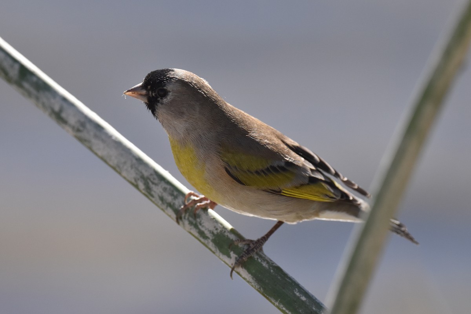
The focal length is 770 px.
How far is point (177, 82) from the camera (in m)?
0.262
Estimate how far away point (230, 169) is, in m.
0.263
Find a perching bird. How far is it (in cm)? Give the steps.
Location: (246, 160)
Opposite edges: (133, 87), (416, 242)
Apparent size = √((416 − 133)² + (242 − 87)²) = 323 px
True size ≈ 11.2 cm
Distance from the camera = focal length × true size ÷ apparent size = 770 × 11.2 ÷ 323 = 26.7 cm
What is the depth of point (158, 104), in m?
0.262
